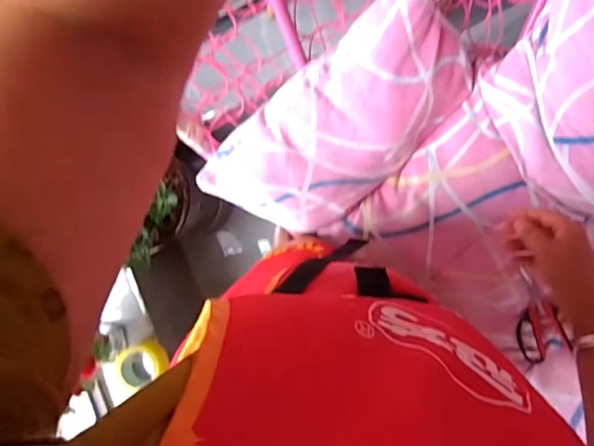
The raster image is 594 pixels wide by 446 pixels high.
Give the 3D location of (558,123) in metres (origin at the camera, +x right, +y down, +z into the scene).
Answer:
(0.389, -0.149, 0.654)

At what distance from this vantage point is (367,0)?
66.0 cm

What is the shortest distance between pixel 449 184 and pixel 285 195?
266mm

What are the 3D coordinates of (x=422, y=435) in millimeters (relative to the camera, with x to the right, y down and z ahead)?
(56, 92, 209)

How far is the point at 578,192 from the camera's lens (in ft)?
2.21

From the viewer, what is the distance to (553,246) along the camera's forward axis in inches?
17.50

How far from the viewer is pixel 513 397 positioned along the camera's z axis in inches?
9.60

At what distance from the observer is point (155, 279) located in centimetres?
127.2

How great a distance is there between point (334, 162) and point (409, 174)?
0.464 feet

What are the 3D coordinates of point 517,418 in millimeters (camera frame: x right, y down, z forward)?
(112, 98, 235)

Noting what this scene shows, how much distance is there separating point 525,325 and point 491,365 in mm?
537

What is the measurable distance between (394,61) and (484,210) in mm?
286

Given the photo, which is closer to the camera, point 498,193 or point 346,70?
point 346,70

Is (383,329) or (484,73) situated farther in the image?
(484,73)

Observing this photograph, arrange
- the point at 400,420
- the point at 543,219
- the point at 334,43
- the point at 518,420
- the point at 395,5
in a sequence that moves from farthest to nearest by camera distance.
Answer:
the point at 334,43
the point at 395,5
the point at 543,219
the point at 518,420
the point at 400,420

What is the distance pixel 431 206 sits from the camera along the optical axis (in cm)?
76.1

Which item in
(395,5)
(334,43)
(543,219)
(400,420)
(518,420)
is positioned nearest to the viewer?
(400,420)

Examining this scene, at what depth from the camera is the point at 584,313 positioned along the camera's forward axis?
41.1 centimetres

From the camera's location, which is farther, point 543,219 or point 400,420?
point 543,219

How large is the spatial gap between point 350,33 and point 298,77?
3.84 inches

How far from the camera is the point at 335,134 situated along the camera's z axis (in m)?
0.68

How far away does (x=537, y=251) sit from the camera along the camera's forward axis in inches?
17.72

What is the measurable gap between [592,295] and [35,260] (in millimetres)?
439
